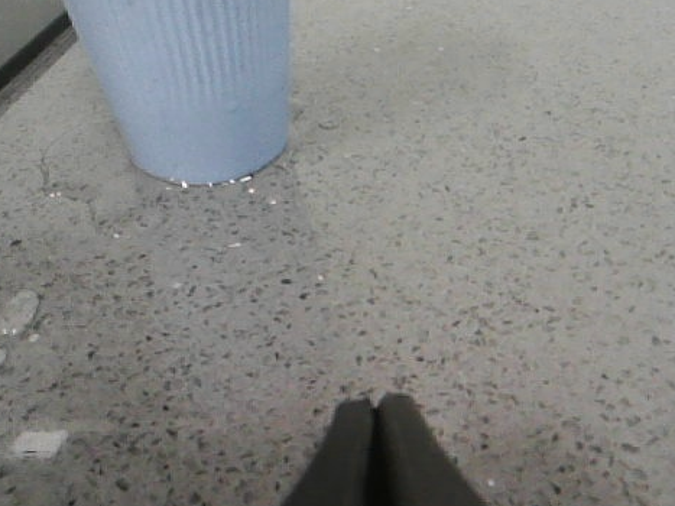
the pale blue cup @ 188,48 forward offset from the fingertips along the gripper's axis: 11.8cm
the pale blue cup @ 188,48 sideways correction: left by 5.5cm
